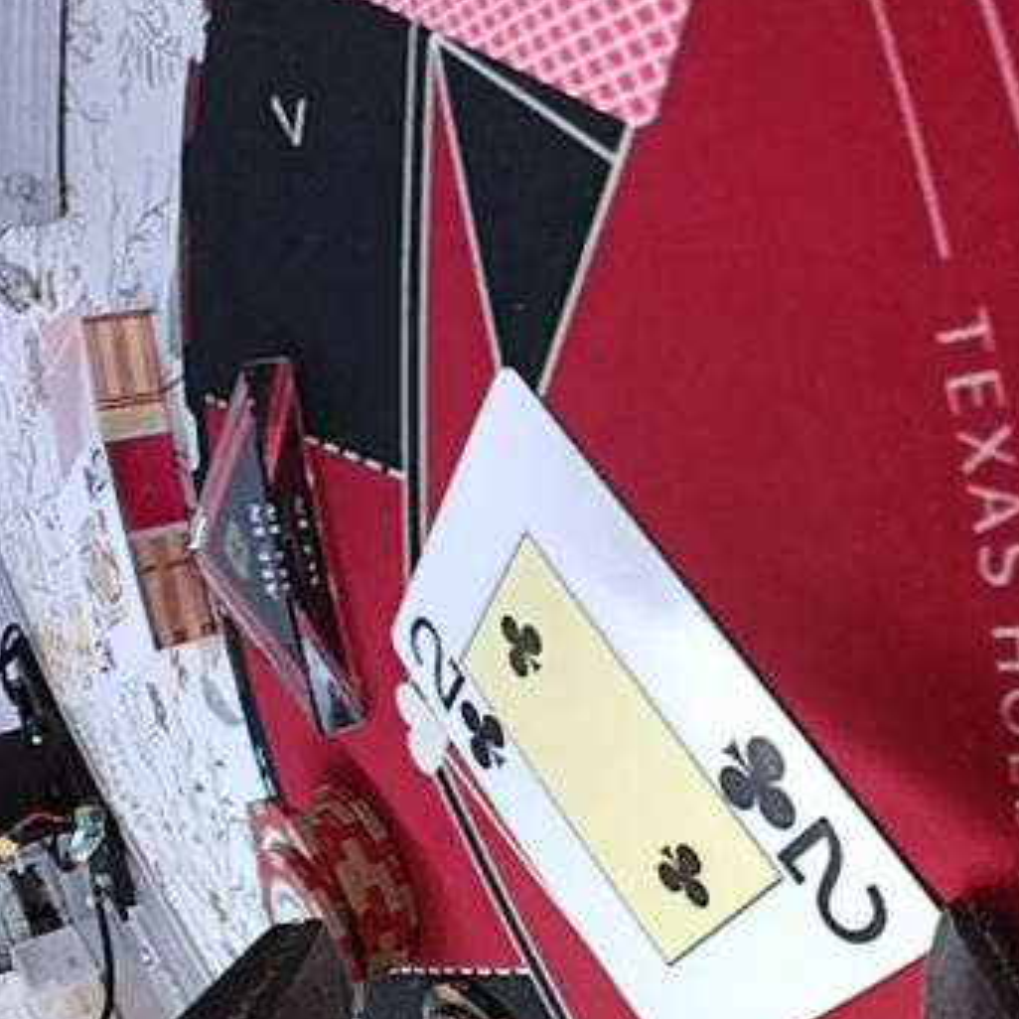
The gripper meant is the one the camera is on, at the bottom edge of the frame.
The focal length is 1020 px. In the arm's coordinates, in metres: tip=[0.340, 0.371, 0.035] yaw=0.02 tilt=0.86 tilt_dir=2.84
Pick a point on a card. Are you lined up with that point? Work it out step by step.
Card: pixel (683, 823)
Where the gripper would land if lowered vertically: (788, 875)
Offset right in the picture: about -0.017 m
Offset up in the picture: about 0.000 m
Picture right, in the arm's axes = (cos(yaw), sin(yaw)) = (cos(0.02), sin(0.02)) = (1.000, 0.020)
Picture up, in the arm's axes = (-sin(yaw), cos(yaw)) = (-0.020, 1.000)
Move = offset right * picture right + offset up * picture up = -0.017 * (1.000, 0.020) + 0.000 * (-0.020, 1.000) = (-0.017, 0.000) m
Target = tip + move = (0.340, 0.371) + (-0.017, 0.000) = (0.323, 0.371) m
Distance to move = sqrt((-0.017)^2 + 0.000^2) = 0.017 m
Lined up (within 0.02 m)? 0.017 < 0.02, so yes
